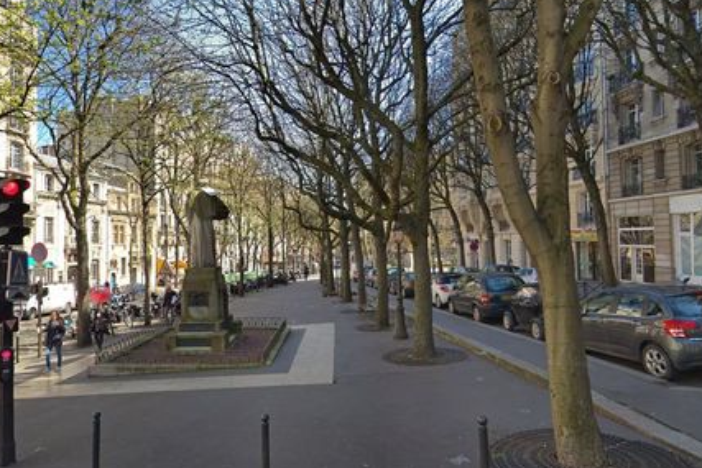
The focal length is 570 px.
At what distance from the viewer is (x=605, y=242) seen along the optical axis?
2421 centimetres

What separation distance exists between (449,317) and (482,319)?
1751 millimetres

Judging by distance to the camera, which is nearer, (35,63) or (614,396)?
(614,396)

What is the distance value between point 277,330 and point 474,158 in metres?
15.8

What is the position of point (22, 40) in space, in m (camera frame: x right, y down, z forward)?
(-7.47, -4.41, 12.70)

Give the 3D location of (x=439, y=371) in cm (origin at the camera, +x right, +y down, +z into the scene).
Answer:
(164, 254, 1075)

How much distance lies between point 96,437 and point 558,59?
236 inches

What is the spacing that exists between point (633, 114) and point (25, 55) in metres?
31.0

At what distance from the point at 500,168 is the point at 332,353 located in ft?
28.5

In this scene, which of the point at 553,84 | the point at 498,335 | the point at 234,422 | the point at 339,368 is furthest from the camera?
the point at 498,335

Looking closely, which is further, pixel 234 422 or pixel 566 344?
pixel 234 422

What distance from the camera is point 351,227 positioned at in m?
29.0

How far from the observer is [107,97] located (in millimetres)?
17113

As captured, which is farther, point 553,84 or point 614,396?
point 614,396

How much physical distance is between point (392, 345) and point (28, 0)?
11.8 meters

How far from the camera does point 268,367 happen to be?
12.3m

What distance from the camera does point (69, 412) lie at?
9309 millimetres

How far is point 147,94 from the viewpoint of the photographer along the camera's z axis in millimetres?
19379

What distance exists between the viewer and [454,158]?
32599mm

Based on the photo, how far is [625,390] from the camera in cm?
873

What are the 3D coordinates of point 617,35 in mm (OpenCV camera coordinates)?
(11159, -8347, 23615)

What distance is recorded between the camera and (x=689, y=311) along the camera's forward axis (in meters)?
9.26

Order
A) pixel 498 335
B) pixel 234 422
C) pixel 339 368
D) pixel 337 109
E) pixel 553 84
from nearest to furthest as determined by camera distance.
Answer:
pixel 553 84 → pixel 234 422 → pixel 339 368 → pixel 498 335 → pixel 337 109
